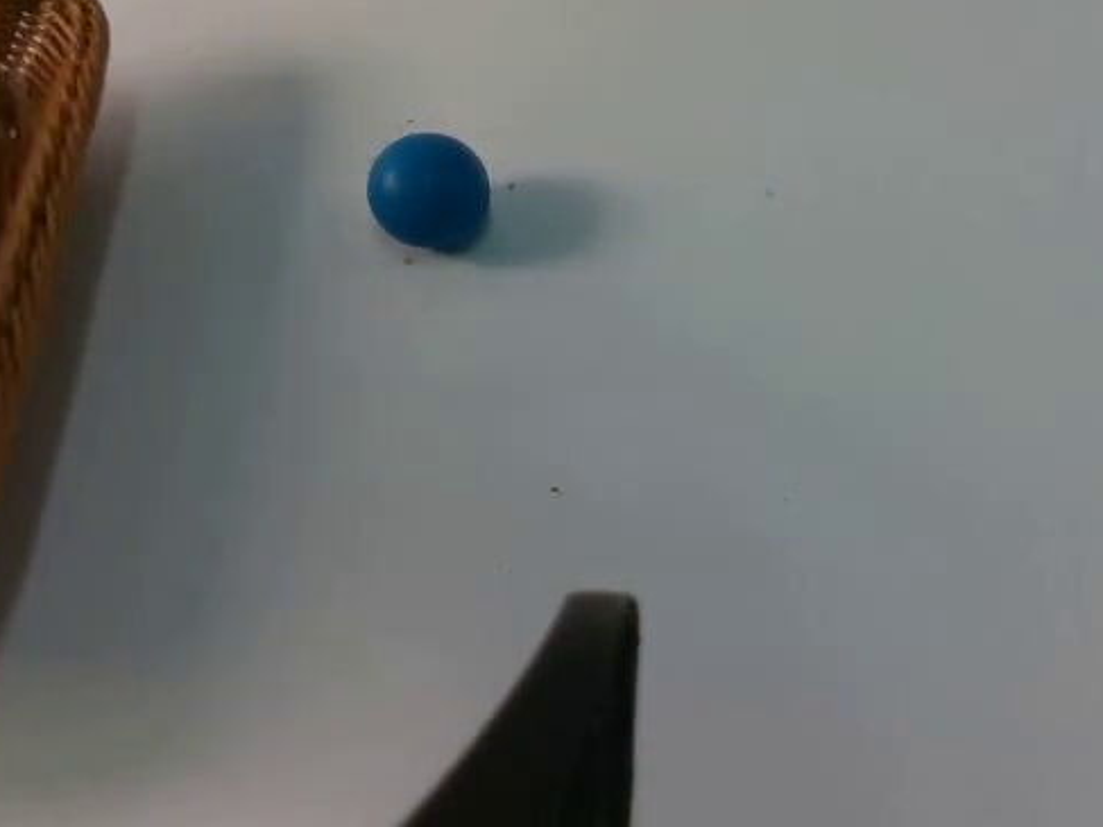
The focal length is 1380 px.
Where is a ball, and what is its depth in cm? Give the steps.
Position in the image: (426, 189)
Endpoints: (368, 193), (490, 193)
Size in pixels = 490 - 368 = 122 px
Physical size: about 4.3 cm
Depth = focal length * physical size / size in pixels = 1380 * 4.3 / 122 = 48.6 cm
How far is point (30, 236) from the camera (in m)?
0.47
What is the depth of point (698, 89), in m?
0.55
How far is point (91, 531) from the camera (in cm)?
45.7
